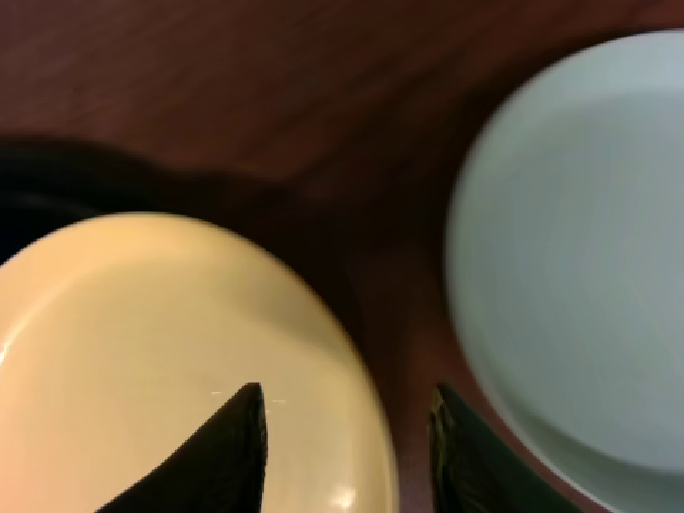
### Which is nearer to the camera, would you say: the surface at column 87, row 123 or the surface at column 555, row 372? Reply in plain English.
I'd say the surface at column 555, row 372.

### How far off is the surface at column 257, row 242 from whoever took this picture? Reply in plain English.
Maybe 8.1 inches.

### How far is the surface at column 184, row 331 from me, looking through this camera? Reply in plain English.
About 7.8 inches from the camera.

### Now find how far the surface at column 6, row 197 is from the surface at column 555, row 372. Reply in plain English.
Just about 10.1 inches.

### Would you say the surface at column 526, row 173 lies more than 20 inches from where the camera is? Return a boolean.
False

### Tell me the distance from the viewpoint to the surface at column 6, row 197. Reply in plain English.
Looks like 8.5 inches.

